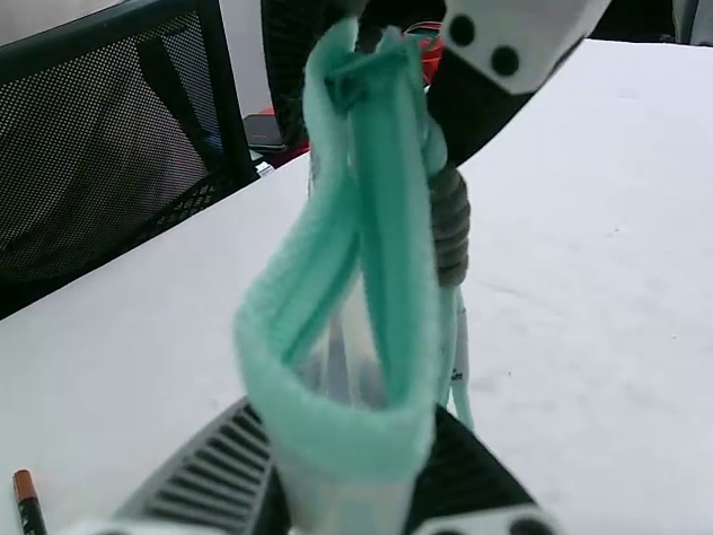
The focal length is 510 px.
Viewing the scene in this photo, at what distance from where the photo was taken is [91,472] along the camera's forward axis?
30.8cm

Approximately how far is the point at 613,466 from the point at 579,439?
0.063ft

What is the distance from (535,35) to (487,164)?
1.304 ft

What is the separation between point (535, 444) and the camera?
0.26 meters

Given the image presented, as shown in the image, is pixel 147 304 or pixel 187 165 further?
pixel 187 165

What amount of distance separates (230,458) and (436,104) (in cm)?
8.7

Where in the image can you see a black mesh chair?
[109,146]

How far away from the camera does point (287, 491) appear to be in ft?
0.28

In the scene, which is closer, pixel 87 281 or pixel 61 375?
pixel 61 375

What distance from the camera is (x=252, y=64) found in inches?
83.36

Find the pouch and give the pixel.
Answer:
(357, 281)

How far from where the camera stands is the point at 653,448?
0.24 metres

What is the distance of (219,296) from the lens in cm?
41.2

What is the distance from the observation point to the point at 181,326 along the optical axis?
39.4 centimetres

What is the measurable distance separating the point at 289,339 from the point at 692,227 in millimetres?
369

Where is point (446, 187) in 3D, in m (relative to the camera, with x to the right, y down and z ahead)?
(0.021, -0.018, 0.117)

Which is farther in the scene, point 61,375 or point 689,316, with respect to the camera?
point 61,375

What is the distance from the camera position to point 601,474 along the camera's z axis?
9.46 inches

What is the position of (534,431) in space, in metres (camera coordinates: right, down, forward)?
(0.092, 0.085, 0.265)
